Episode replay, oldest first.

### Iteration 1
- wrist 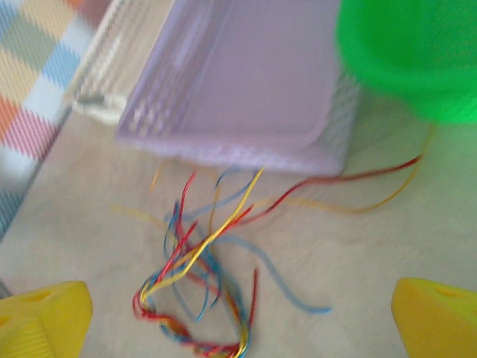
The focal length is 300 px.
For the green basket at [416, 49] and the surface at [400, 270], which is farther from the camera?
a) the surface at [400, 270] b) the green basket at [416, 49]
b
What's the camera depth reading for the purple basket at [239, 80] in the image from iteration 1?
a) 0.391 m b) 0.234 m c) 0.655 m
a

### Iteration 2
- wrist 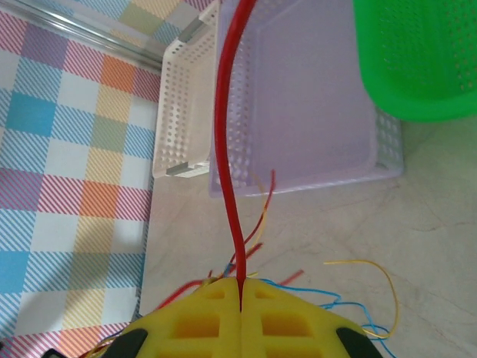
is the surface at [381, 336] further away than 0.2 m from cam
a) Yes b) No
a
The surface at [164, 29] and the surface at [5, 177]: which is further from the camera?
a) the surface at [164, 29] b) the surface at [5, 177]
a
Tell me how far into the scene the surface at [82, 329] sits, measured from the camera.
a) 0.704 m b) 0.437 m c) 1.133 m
a
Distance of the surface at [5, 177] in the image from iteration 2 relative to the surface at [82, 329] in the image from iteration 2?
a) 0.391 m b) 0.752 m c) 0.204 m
a
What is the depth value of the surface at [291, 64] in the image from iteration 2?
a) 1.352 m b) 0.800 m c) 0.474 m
c
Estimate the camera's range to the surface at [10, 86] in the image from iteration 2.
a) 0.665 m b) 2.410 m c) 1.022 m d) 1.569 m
a
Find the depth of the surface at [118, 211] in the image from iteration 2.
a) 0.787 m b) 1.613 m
a
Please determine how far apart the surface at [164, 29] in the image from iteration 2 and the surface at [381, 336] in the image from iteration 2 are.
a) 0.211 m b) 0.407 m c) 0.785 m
c
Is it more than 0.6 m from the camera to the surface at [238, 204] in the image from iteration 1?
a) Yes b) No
b
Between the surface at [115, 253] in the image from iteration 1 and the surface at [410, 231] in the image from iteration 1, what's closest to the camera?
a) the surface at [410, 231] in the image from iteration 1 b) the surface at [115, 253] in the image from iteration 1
a
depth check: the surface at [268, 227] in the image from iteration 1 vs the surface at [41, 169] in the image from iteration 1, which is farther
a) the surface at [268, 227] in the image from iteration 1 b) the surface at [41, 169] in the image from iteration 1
b
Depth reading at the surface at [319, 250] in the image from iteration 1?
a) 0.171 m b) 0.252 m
b
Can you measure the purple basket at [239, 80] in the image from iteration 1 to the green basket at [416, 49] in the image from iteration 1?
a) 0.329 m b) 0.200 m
b
